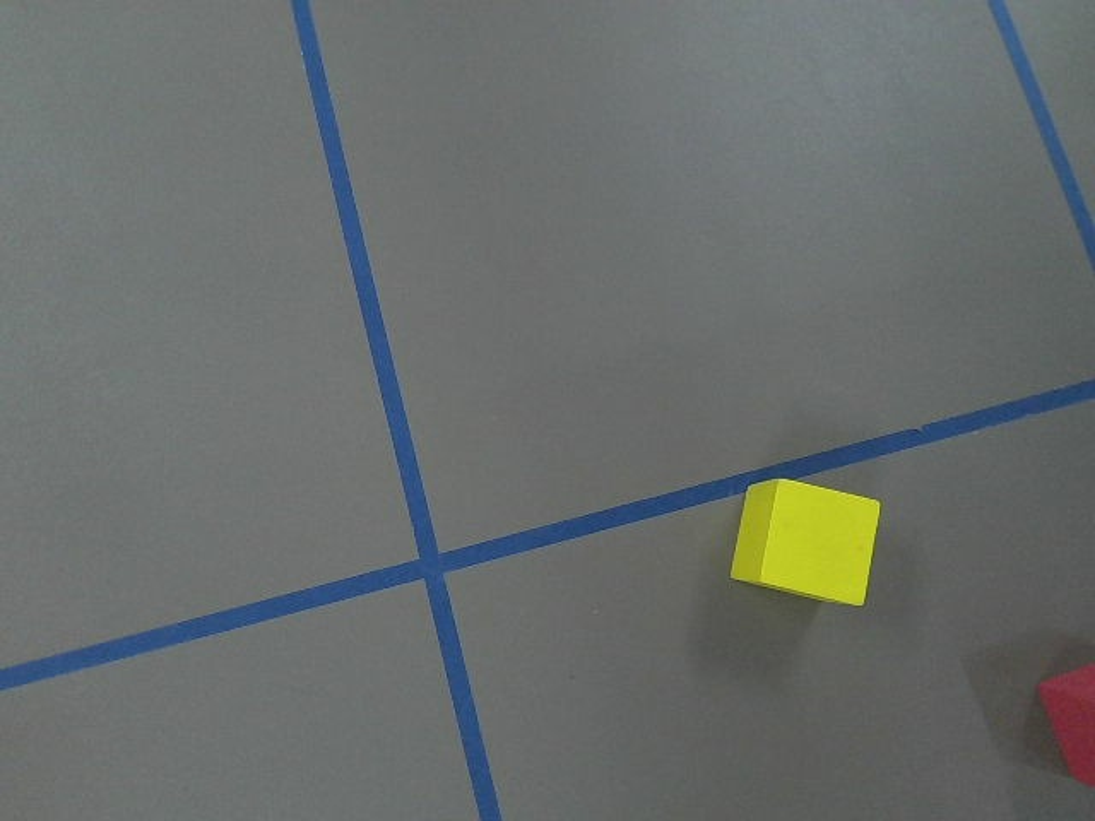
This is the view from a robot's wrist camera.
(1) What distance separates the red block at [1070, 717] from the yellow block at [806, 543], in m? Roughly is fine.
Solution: Roughly 0.17 m
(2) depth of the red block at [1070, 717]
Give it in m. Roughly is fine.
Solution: Roughly 0.39 m
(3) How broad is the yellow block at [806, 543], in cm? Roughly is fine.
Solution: Roughly 6 cm
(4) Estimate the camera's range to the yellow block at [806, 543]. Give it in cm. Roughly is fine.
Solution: Roughly 36 cm
